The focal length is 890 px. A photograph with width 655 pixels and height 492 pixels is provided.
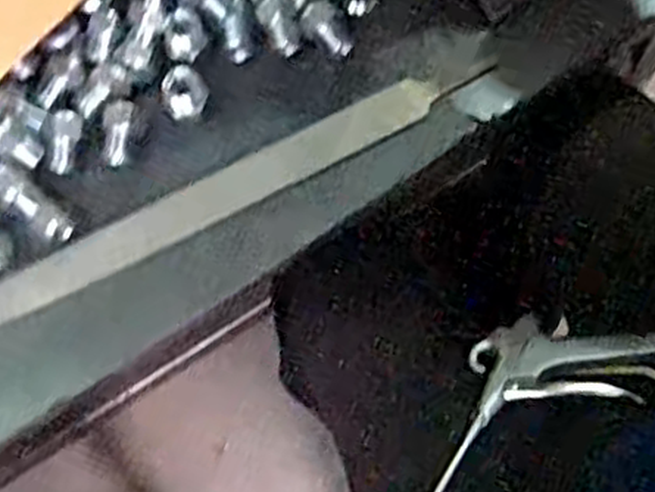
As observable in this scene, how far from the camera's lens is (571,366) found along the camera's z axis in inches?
22.46

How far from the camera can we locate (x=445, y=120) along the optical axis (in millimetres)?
482

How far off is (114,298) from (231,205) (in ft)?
0.257

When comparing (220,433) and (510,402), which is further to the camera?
(220,433)

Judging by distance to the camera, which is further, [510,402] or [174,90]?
[510,402]

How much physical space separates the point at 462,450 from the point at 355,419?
7.5 cm

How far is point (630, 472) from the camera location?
0.534 m

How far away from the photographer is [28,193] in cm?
46.1

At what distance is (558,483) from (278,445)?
1.725ft

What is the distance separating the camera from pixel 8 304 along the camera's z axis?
0.458 meters

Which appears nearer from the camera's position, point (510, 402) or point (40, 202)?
point (40, 202)

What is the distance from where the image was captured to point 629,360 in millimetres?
562

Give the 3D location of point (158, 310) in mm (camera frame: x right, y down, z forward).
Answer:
(-90, 34, 475)

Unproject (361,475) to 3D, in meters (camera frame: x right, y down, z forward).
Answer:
(0.022, 0.149, 0.578)

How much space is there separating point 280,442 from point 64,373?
1.927 ft

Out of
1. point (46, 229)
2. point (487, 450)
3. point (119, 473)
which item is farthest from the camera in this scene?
point (119, 473)

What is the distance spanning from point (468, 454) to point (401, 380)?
6.8cm

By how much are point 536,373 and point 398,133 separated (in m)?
0.197

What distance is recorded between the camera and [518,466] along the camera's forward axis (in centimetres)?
55.5

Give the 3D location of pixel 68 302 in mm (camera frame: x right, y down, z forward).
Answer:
(-134, 29, 466)

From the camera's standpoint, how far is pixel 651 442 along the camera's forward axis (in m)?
0.537

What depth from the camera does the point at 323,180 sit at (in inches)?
18.92

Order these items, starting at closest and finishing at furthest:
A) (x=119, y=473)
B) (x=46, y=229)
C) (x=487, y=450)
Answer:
(x=46, y=229)
(x=487, y=450)
(x=119, y=473)
